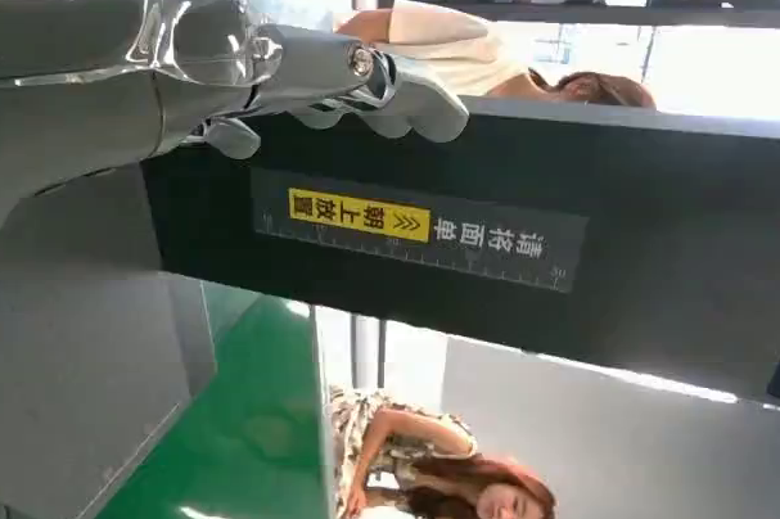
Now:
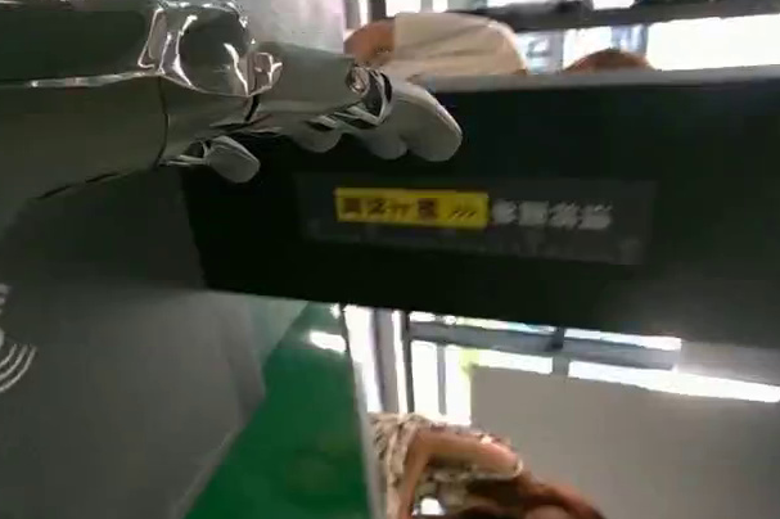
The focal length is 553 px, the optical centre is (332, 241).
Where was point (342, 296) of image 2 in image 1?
[290, 293]
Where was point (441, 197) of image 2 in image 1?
[388, 208]
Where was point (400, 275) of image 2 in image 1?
[346, 278]
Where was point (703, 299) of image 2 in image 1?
[620, 331]
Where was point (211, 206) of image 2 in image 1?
[171, 191]
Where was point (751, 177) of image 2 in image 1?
[670, 224]
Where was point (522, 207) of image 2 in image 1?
[461, 227]
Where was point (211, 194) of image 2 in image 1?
[172, 180]
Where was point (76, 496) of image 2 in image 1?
[15, 460]
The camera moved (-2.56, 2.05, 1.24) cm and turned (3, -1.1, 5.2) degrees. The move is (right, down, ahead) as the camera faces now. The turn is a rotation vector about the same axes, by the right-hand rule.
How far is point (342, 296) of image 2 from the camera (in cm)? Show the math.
Same point in image 1: (290, 293)
Lens distortion: small
With the camera's turn undone = (290, 293) rotated by (-3, 1.1, -5.2) degrees = (307, 325)
Parallax in x = 307 - 342 = -35 px
Pixels from centre = 307 - 332 = -25 px
Depth = (focal length · move right - pixels from centre · move ahead) / parallax = (553 · (-2.56) - (-25) · 1.24) / (-35) = (-1415.68 - (-31)) / (-35) = -1384.68 / (-35) = 39.6 cm
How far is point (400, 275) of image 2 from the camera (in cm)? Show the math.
Same point in image 1: (346, 278)
Lens distortion: small
With the camera's turn undone = (346, 278) rotated by (-3, 1.1, -5.2) degrees = (361, 305)
Parallax in x = 361 - 400 = -39 px
Pixels from centre = 361 - 332 = 29 px
Depth = (focal length · move right - pixels from centre · move ahead) / parallax = (553 · (-2.56) - 29 · 1.24) / (-39) = (-1415.68 - 35.96) / (-39) = -1451.64 / (-39) = 37.2 cm
